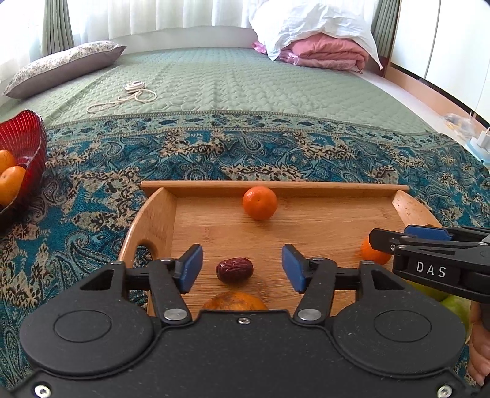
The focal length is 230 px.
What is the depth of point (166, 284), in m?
0.077
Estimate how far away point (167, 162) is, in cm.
30.4
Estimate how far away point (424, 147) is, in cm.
47.3
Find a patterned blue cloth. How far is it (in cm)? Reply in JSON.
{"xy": [73, 228], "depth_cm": 20.8}
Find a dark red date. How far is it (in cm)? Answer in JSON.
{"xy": [235, 270], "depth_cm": 18.1}
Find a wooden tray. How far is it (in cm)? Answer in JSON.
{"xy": [325, 219], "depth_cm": 25.2}
